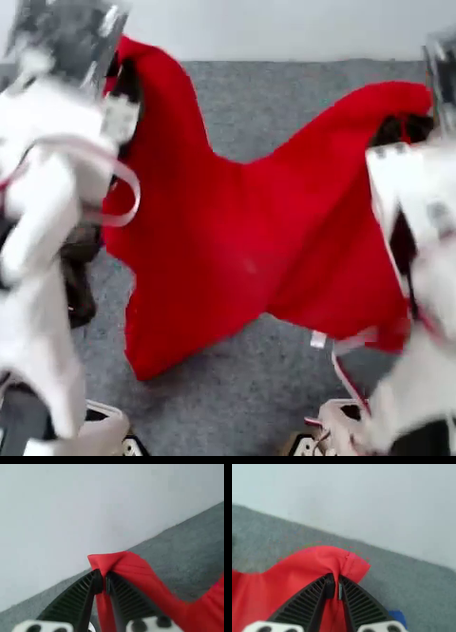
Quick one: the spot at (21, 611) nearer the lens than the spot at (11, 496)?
nope
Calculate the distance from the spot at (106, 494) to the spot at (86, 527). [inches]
~4.6 inches
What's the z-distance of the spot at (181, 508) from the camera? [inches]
~22.4 inches
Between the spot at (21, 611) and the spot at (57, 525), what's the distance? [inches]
~12.5 inches
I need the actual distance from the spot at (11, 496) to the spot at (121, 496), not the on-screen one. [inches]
~11.4 inches
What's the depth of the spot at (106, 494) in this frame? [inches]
~18.0 inches
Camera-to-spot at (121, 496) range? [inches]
~18.6 inches
